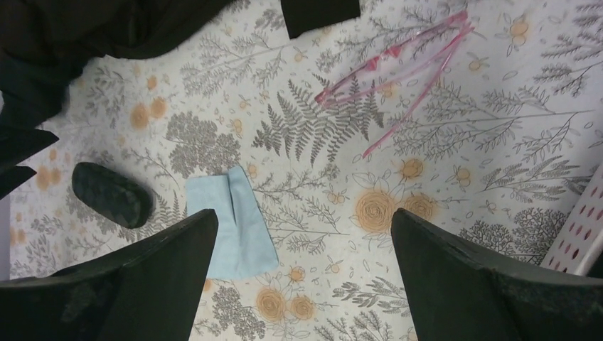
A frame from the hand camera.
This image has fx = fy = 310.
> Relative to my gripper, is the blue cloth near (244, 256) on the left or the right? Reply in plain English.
Compared with the jaws, the blue cloth is off to the left.
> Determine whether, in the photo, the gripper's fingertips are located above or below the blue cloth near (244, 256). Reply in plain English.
The gripper's fingertips appear above the blue cloth near (244, 256) in the photo.
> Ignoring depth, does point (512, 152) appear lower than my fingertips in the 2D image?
No.
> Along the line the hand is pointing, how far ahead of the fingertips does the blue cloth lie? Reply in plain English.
The approach-axis offset between the TCP and the blue cloth is 0.082 metres.
